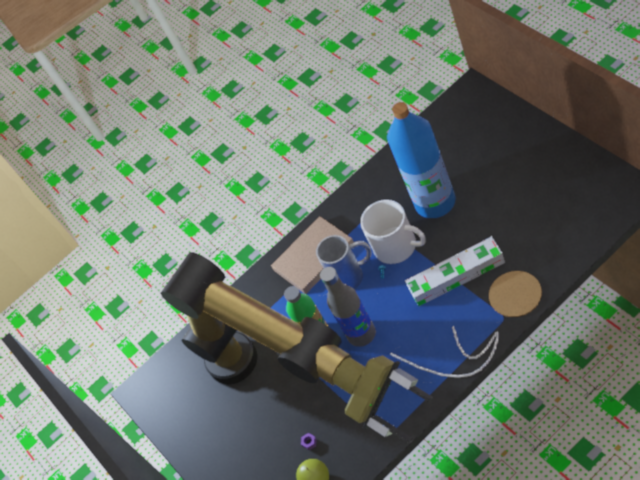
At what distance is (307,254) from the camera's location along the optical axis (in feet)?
7.796

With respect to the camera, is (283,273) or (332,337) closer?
(332,337)

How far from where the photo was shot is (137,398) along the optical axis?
233.3 centimetres

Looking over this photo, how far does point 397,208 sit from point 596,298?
2.657 ft

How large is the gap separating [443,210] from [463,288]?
19.0 centimetres

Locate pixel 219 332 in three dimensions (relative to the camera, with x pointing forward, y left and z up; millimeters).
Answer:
(2156, 193, -178)

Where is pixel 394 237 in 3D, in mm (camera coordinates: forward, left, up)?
(2253, -149, 5)

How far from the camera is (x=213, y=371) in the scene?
227.0cm

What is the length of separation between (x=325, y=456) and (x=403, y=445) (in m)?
0.152

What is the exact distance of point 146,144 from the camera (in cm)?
365.2

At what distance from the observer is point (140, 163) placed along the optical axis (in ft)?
11.851

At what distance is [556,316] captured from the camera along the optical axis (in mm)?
2863

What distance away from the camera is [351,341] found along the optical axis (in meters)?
2.230

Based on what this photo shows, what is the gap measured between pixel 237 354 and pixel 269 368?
0.239ft

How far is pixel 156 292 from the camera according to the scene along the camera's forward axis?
3.300 m

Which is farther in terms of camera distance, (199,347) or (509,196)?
(509,196)

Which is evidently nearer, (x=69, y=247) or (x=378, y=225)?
(x=378, y=225)

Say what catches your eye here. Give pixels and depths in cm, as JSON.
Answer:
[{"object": "bottle", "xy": [348, 309], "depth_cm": 212.7}]
